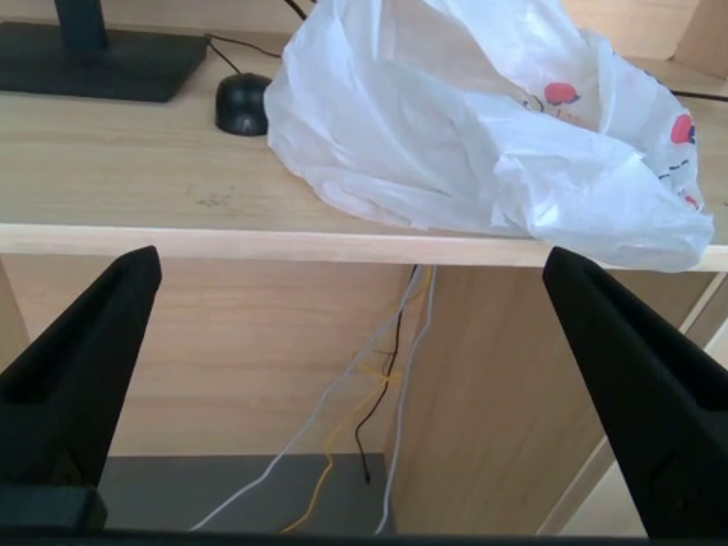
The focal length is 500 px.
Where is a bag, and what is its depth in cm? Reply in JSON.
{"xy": [487, 122], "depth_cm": 19.9}
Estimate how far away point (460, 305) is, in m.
0.678
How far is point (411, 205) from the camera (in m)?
0.266
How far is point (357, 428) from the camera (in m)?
1.026
